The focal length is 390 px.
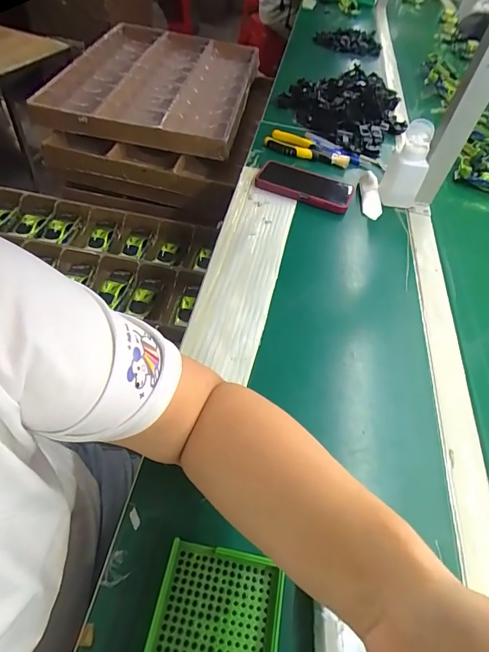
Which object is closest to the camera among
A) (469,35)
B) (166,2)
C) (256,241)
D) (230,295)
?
(230,295)

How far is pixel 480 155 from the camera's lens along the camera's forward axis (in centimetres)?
77.2

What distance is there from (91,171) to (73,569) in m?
0.767

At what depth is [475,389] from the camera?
0.907 meters

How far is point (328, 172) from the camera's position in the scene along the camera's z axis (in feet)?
2.419

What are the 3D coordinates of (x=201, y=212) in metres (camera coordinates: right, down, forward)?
(-0.099, -0.260, 0.902)

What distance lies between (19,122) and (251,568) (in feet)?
5.619

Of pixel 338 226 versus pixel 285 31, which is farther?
pixel 285 31

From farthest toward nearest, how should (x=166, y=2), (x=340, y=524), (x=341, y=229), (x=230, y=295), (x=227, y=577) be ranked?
1. (x=166, y=2)
2. (x=341, y=229)
3. (x=230, y=295)
4. (x=227, y=577)
5. (x=340, y=524)

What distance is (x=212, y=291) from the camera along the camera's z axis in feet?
1.699

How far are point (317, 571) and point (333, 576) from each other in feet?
0.036

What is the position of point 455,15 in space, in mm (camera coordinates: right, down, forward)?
(772, -1136, 1439)

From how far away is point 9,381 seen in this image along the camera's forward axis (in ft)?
0.645

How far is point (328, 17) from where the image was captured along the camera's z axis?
4.650 ft

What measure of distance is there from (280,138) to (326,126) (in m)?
0.128

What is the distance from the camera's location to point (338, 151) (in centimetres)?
76.1

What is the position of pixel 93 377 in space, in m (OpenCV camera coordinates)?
(-0.090, 0.031, 0.235)

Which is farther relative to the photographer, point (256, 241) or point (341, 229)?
point (341, 229)

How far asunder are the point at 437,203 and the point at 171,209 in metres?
0.579

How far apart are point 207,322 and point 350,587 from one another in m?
0.343

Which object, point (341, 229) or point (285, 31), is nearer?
point (341, 229)

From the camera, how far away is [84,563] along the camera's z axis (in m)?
0.414

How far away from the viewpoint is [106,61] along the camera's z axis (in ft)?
3.204
